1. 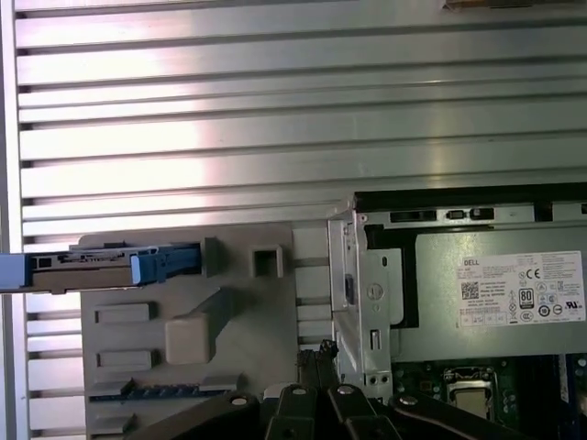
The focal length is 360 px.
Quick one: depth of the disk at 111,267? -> Approximately 21.8 centimeters
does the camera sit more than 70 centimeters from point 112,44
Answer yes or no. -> No
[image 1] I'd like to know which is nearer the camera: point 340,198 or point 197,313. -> Point 197,313
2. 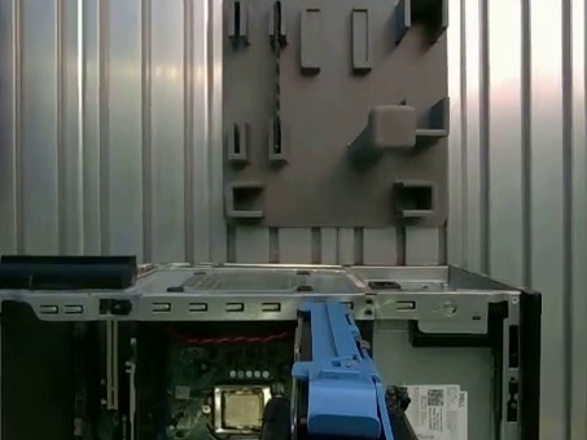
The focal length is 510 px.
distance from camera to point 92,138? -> Approximately 48.1 centimeters
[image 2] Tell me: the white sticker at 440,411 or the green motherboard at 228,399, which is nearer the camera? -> The white sticker
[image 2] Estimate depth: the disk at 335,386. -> Approximately 13.8 centimeters
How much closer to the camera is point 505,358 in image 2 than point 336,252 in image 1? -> 4.7 centimeters
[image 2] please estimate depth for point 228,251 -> Approximately 48.1 centimeters
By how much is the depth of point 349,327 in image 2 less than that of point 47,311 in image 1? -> 15.9 centimeters
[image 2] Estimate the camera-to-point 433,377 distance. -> Approximately 32.4 centimeters
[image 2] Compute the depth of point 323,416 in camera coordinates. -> Approximately 12.3 centimeters
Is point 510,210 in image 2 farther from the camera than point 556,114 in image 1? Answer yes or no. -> Yes
